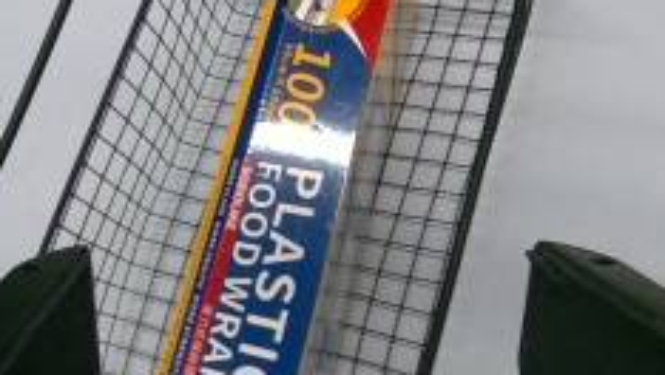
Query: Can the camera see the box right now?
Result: yep
